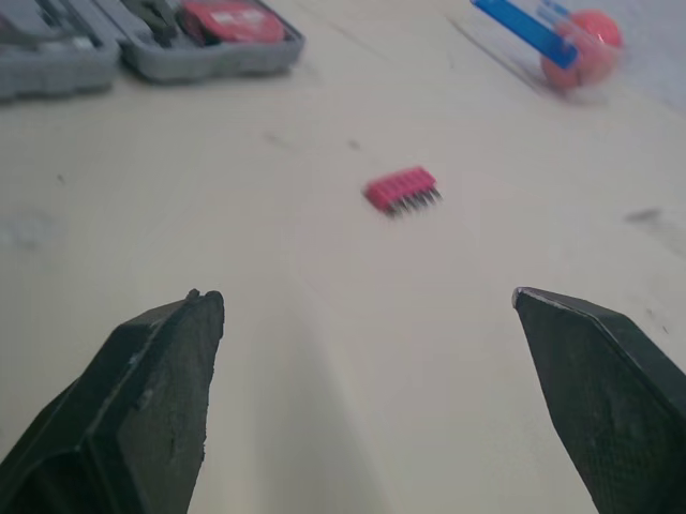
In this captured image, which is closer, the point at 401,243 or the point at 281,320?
the point at 281,320

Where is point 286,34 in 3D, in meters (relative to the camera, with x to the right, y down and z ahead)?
(-0.039, -0.147, 0.277)

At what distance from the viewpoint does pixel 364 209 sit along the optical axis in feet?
0.673

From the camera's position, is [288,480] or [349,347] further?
[349,347]

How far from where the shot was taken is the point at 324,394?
133 millimetres

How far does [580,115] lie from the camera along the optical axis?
390 mm

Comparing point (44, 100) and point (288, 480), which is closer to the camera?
point (288, 480)

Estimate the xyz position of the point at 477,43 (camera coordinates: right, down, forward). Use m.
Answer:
(0.147, -0.239, 0.467)

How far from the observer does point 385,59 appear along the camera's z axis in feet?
1.135

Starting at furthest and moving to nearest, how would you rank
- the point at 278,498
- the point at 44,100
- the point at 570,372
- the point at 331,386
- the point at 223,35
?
the point at 223,35, the point at 44,100, the point at 331,386, the point at 278,498, the point at 570,372

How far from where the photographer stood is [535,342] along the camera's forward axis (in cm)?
9.3

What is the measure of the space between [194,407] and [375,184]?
0.522 ft

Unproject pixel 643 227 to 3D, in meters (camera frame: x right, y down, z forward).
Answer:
(0.191, -0.019, 0.267)

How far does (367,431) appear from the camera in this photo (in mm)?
129

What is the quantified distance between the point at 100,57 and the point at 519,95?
33.2 cm

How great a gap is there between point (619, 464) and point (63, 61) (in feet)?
0.812

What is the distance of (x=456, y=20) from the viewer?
20.19 inches

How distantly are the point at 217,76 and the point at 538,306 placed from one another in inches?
8.98

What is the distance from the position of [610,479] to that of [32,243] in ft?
0.564

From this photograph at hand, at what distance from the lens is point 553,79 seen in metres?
0.430

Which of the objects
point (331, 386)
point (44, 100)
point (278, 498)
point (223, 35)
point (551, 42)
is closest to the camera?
point (278, 498)

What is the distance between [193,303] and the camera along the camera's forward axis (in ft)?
0.280
